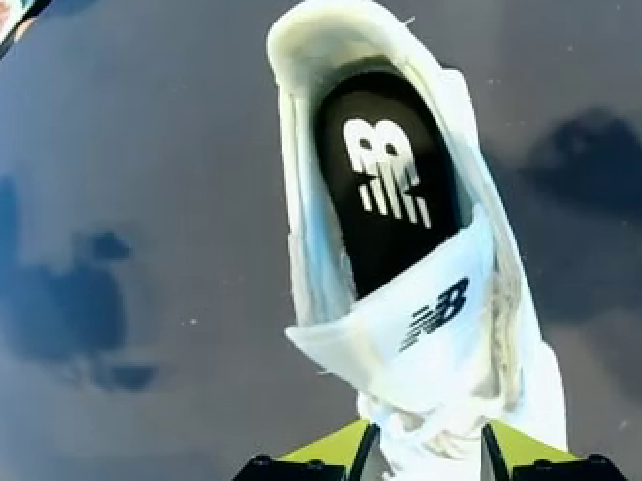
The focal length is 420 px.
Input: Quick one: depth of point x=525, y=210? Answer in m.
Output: Approx. 0.209 m.
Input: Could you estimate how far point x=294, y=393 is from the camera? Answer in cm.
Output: Approx. 26.1 cm.
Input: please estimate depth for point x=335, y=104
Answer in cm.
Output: Approx. 19.3 cm.
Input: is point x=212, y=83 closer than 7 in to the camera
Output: No.
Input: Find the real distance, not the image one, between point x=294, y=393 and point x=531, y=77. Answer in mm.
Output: Approx. 247 mm.
